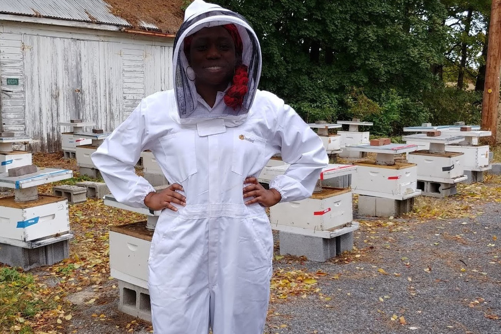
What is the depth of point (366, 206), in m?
7.727
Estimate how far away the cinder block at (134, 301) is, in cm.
426.6
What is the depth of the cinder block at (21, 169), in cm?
525.0
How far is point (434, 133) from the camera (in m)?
8.758
